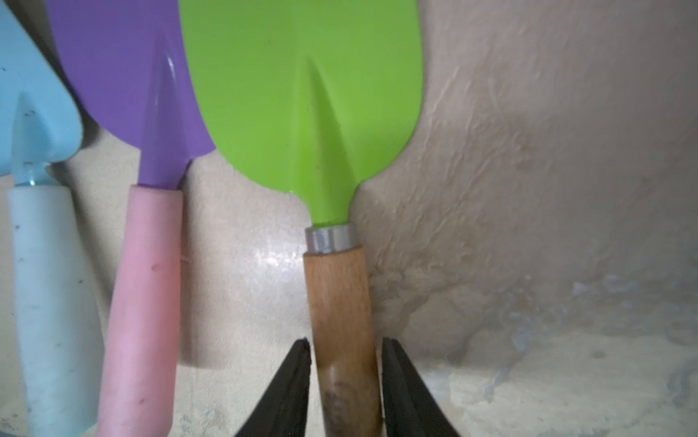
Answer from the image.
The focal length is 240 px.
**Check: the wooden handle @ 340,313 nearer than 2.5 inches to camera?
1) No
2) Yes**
1

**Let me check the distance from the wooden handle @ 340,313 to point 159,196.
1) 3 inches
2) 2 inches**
1

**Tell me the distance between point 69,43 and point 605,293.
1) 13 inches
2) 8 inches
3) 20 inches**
2

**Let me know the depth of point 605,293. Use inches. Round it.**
3 inches

